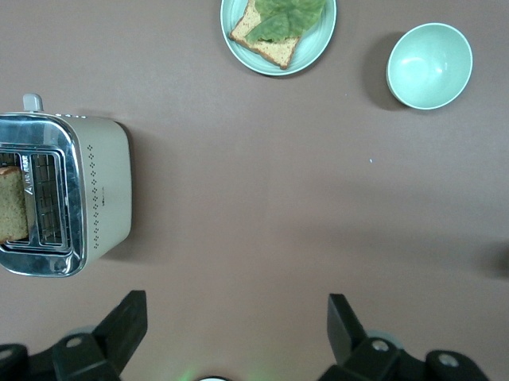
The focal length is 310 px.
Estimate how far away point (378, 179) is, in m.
0.592
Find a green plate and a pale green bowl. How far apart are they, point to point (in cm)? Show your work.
Green plate: pixel (318, 44), depth ≈ 54.2 cm
Pale green bowl: pixel (429, 65), depth ≈ 53.7 cm
Offset in the image plane ≈ 19.9 cm
Depth offset = 54.2 − 53.7 = 0.5 cm
Distance = √(offset in the image plane² + depth offset²) = √(19.9² + 0.5²) = 19.9 cm
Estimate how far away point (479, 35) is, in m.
0.535
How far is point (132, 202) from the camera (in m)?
0.629
